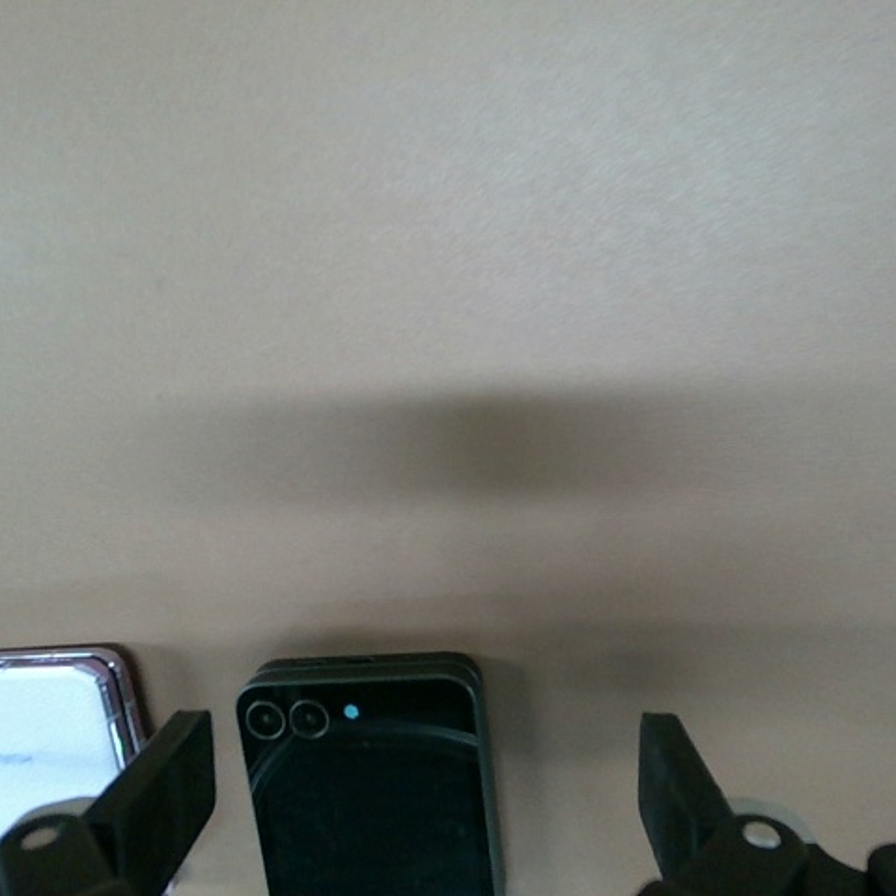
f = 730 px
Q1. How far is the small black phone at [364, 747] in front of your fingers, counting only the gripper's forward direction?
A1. Approximately 1.6 inches.

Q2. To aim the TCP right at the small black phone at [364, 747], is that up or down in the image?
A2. Go down.

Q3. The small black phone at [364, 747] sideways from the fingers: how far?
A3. Around 0.8 inches to the left.

